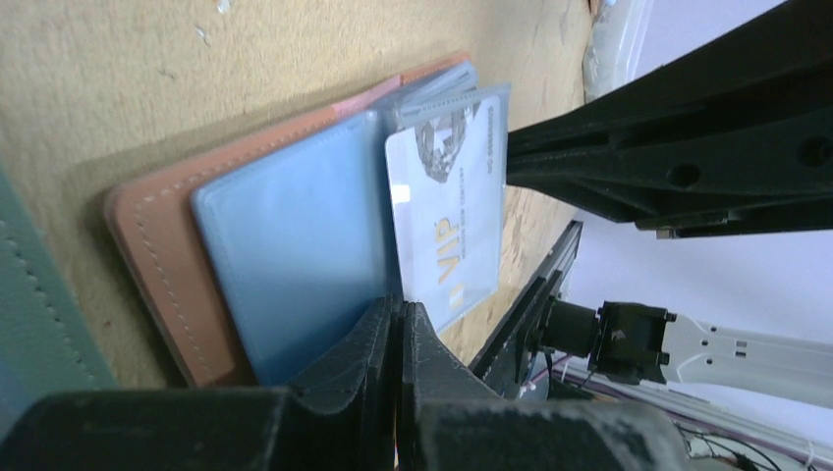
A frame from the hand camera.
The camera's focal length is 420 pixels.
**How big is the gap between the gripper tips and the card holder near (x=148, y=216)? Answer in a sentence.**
The card holder near (x=148, y=216) is located 9 cm from the end effector's fingertips.

